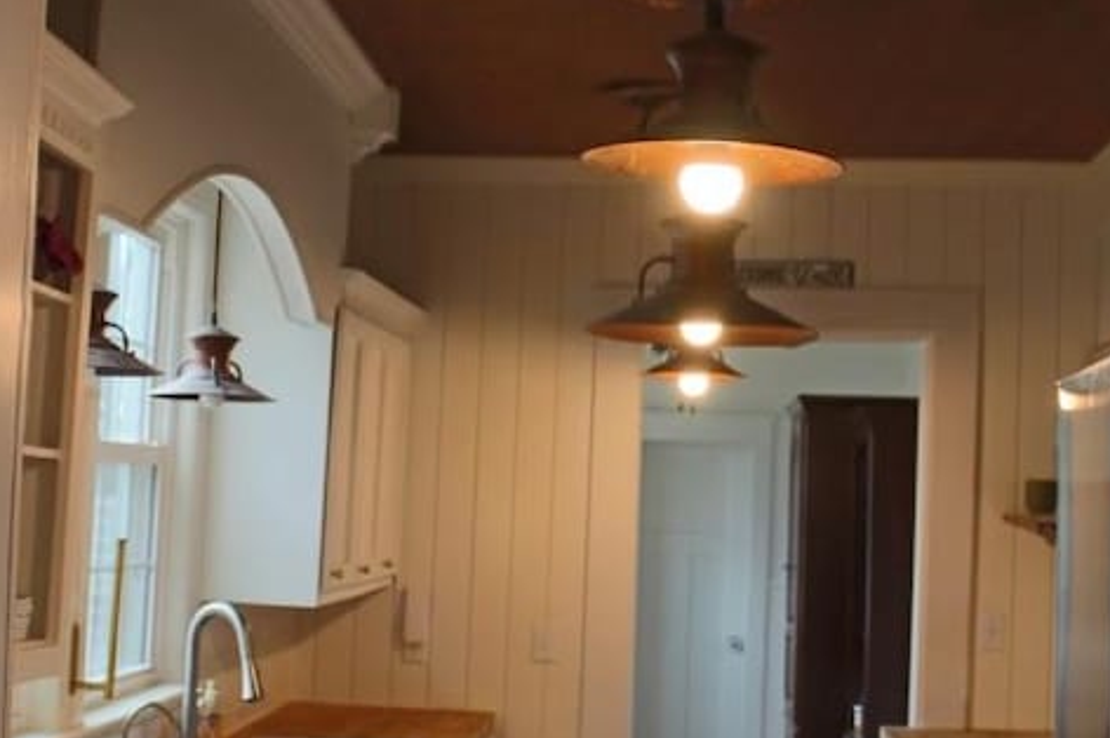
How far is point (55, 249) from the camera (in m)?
2.438
